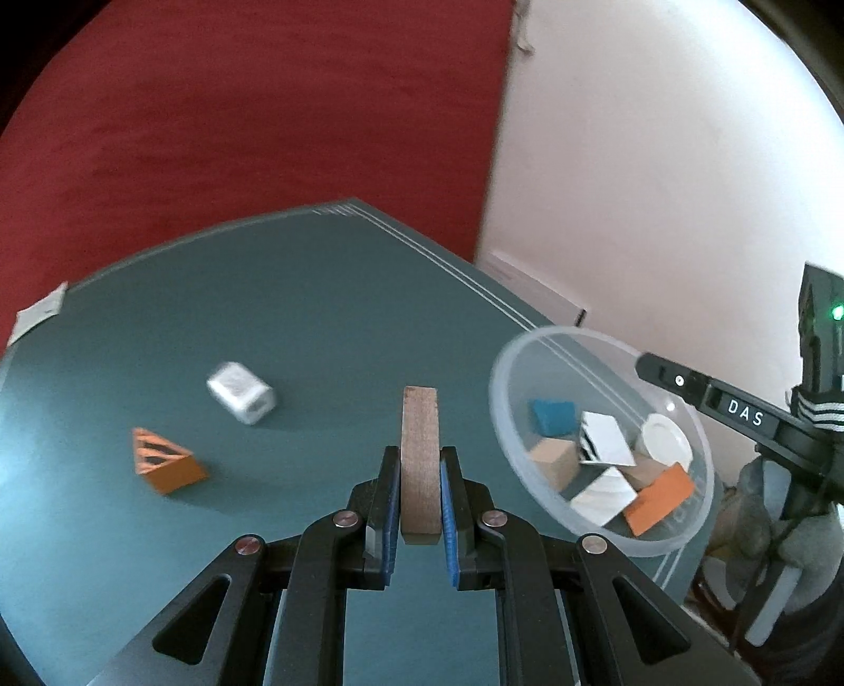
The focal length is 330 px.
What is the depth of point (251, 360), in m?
0.246
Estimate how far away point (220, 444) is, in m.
0.186
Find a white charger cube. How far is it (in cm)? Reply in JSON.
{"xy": [241, 395], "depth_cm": 19.2}
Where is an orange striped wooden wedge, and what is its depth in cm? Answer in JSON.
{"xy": [165, 462], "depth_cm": 13.8}
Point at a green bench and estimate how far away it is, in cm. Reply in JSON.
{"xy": [327, 317], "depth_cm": 29.8}
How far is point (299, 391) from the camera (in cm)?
23.1
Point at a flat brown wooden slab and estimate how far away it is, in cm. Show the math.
Pixel: (420, 465)
Endpoints: (401, 465), (439, 465)
Size in pixels = 439 - 401 = 38 px
True size ≈ 1.3 cm
Distance = focal length * true size / size in pixels = 330 * 1.3 / 38 = 11.3 cm
